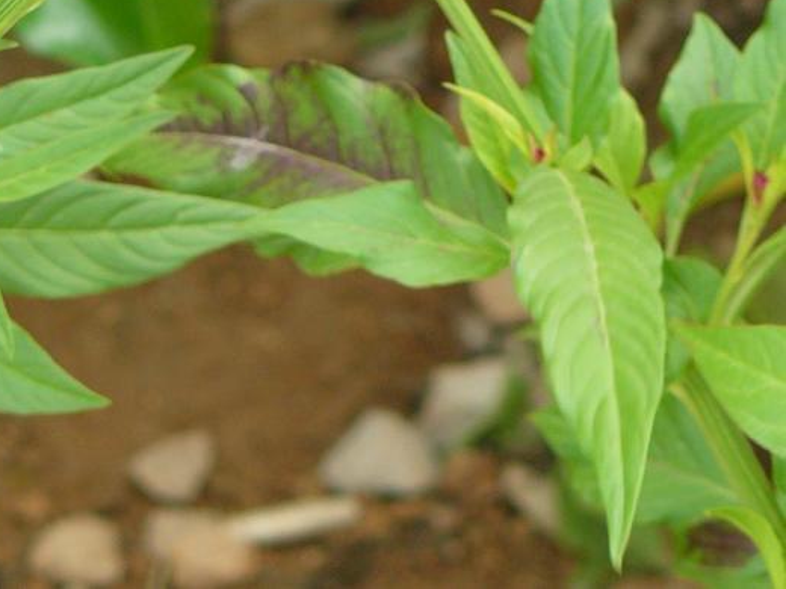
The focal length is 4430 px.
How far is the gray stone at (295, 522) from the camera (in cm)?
116.6
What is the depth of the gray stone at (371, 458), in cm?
119.0
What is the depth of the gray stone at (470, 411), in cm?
121.5
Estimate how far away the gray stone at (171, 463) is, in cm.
119.5
